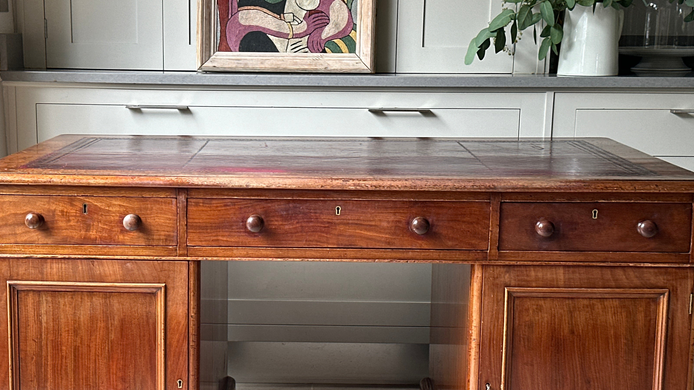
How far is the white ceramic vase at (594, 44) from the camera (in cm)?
279.5
